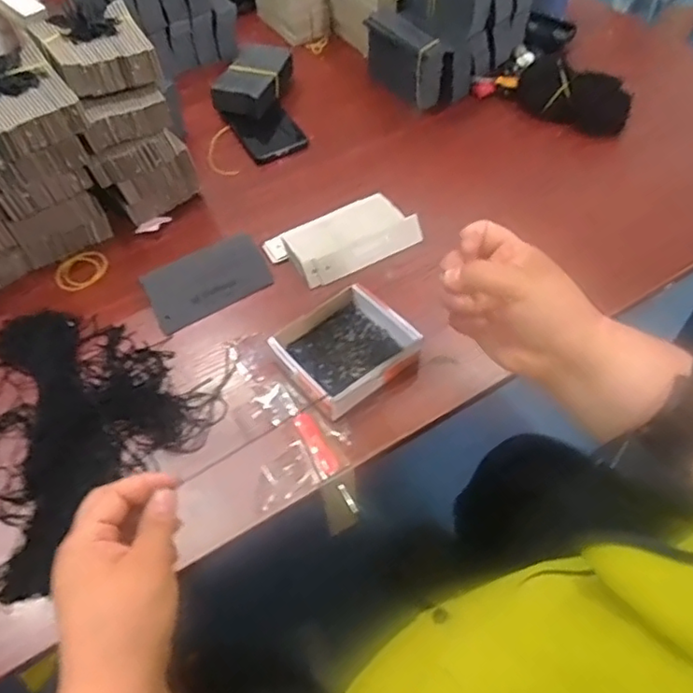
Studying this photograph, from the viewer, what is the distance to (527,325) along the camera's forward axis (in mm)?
414

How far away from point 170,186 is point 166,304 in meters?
0.165

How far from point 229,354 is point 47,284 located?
24.3 centimetres

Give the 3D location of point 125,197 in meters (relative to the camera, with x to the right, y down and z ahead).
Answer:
(-0.255, -0.172, 0.701)

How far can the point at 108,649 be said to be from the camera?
31.7cm

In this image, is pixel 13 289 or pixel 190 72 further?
pixel 190 72

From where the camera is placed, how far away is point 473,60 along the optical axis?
82.0 centimetres

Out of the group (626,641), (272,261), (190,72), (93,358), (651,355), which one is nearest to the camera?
(626,641)

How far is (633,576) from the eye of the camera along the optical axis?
0.860 ft

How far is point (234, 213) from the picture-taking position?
75.0 centimetres

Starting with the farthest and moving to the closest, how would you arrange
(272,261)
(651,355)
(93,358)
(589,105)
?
(589,105) > (272,261) > (93,358) > (651,355)

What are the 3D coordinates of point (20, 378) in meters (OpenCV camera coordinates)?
(-0.323, 0.032, 0.601)

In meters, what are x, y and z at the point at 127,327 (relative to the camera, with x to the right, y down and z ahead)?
(-0.230, -0.020, 0.638)

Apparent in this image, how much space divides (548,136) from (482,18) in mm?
176

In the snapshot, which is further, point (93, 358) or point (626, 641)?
point (93, 358)

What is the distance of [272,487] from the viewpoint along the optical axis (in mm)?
523

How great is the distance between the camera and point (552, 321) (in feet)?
1.331

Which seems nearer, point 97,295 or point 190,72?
point 97,295

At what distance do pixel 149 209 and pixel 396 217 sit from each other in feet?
0.965

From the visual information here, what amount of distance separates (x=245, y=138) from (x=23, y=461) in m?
0.532

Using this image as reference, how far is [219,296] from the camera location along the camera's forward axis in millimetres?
649

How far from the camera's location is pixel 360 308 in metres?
0.622

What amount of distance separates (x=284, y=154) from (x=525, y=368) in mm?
493
